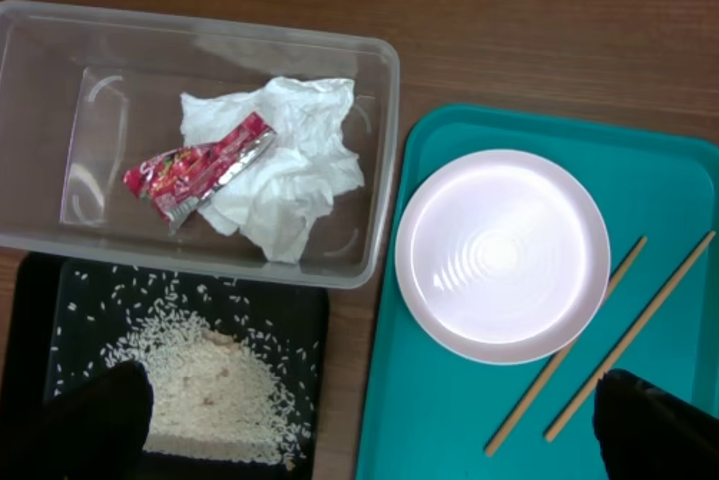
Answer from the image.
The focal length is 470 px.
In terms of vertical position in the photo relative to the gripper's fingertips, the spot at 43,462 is further down.
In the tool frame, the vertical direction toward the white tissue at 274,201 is down.
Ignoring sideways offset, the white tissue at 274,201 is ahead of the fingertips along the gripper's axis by 30.8 centimetres.
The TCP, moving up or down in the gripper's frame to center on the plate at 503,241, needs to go 12.8 centimetres down.
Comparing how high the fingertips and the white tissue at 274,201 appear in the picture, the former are lower.
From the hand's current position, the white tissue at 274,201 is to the left.
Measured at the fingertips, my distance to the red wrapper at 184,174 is 35.8 centimetres.
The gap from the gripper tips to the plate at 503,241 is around 34.9 centimetres.
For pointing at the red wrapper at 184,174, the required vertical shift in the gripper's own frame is down.
